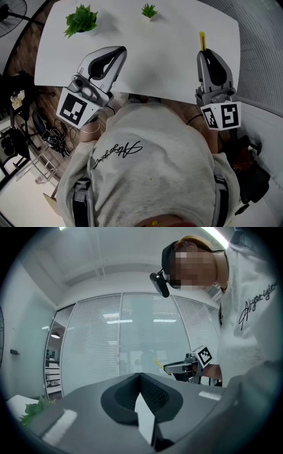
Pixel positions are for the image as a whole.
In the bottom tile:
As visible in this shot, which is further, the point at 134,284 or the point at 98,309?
the point at 134,284

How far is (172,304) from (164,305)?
223 millimetres

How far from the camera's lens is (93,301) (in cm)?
108.4

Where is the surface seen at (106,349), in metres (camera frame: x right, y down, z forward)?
(-0.480, 0.136, 0.832)

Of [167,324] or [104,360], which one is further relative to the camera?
[167,324]

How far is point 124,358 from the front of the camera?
0.815 m

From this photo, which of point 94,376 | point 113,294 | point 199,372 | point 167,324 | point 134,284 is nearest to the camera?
point 199,372

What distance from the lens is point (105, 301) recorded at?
1.096 m

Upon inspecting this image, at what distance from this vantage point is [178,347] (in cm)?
91.8

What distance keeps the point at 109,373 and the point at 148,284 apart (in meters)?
1.934

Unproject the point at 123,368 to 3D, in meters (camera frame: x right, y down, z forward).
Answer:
(-0.234, 0.352, 0.778)

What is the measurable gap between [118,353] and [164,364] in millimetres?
615

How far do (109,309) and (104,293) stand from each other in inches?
20.53

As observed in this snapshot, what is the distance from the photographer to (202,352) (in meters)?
0.199

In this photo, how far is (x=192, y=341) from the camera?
0.971 m

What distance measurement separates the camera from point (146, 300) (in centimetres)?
114.9

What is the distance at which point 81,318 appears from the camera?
37.20 inches
